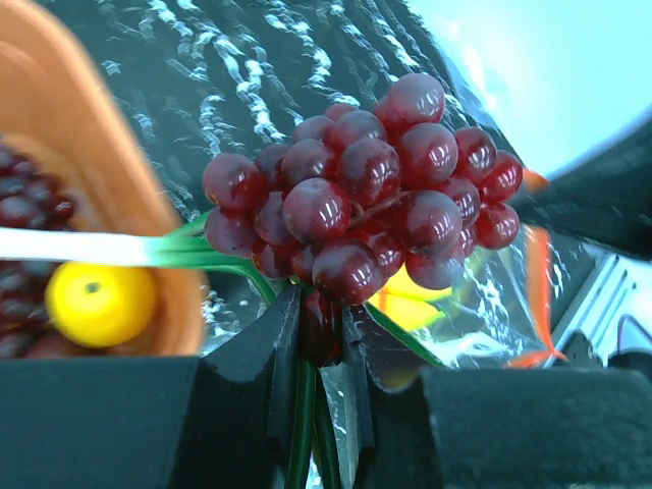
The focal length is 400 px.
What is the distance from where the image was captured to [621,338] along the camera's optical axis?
66.4 centimetres

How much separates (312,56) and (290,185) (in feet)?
1.519

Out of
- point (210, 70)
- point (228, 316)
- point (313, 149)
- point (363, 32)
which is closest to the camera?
point (313, 149)

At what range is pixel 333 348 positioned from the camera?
0.121 meters

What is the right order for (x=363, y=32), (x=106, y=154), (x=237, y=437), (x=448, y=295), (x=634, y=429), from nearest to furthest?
(x=634, y=429) → (x=237, y=437) → (x=106, y=154) → (x=448, y=295) → (x=363, y=32)

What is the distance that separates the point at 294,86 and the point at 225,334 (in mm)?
324

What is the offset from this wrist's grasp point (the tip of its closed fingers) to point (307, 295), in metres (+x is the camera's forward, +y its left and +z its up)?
(-0.019, 0.005, 0.004)

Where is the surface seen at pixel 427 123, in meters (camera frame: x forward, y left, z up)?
(0.135, -0.034, 0.043)

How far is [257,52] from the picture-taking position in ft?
1.639

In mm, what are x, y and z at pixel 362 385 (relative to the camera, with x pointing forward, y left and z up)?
(73, -6, -25)

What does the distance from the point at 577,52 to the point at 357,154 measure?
2.169 feet

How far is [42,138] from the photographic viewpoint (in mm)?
318

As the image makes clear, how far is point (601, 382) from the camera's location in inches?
1.32

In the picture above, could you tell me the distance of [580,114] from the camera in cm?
64.2

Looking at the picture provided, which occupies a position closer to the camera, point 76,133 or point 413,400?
point 413,400

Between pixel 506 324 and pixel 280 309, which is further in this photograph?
pixel 506 324

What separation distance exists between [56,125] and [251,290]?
21.8 cm

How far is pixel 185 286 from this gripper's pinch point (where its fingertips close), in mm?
118

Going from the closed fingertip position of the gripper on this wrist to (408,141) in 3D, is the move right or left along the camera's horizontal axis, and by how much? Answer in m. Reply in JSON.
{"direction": "right", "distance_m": 0.029}

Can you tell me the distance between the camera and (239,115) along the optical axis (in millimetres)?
463

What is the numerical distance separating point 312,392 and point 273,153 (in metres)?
0.089

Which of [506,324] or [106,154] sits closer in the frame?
[106,154]

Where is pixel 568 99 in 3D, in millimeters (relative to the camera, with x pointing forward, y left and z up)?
(643, -395, 244)

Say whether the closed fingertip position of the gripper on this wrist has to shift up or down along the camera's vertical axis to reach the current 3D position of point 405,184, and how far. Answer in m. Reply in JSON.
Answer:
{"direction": "up", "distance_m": 0.041}

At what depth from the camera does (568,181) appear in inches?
8.75

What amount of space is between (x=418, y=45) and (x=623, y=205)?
53.4 centimetres

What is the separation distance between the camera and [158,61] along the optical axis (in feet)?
1.431
